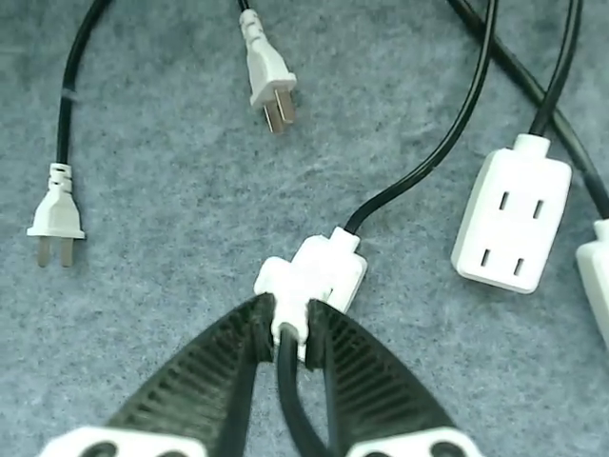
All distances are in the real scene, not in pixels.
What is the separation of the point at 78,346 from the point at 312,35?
0.659 ft

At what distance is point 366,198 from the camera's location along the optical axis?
18.8 cm

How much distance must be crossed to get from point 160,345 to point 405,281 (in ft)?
0.423

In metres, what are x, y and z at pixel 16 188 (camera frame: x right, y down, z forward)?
(-0.166, -0.022, 0.239)

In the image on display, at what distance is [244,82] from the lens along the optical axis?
199 mm

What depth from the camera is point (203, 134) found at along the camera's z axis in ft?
0.677

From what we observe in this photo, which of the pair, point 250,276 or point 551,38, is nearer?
point 551,38

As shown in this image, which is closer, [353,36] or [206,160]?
[353,36]

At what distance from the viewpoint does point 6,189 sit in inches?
9.48

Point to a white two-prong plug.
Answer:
[290, 307]

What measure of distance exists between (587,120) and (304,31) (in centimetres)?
12.0

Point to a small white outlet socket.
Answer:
(314, 274)

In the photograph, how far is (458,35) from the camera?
174 mm

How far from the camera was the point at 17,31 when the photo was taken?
0.232m

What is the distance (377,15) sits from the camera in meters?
0.182

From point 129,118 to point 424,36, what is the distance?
0.477 ft

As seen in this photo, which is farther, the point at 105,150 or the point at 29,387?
the point at 29,387

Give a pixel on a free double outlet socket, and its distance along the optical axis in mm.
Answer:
[510,214], 155 mm

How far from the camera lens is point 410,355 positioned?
0.615ft

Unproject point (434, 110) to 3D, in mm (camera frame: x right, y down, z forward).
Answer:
(49, -49, 178)
